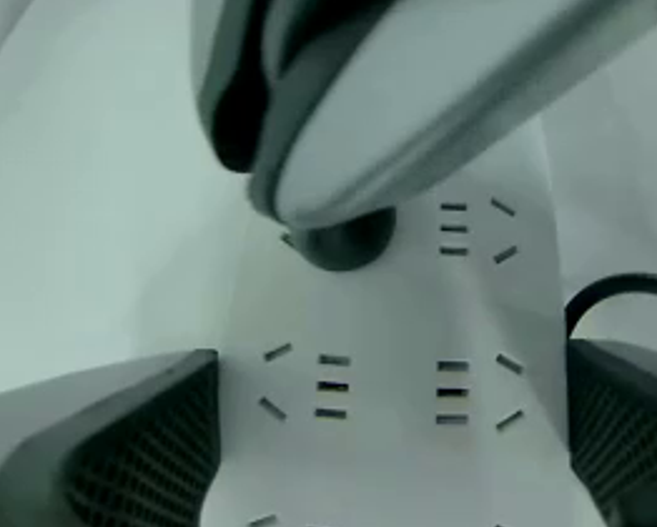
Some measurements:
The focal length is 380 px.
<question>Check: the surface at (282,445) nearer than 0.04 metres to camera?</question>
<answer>no</answer>
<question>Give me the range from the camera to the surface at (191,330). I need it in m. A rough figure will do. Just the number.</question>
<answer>0.13</answer>
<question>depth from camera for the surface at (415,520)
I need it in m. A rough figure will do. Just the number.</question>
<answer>0.09</answer>
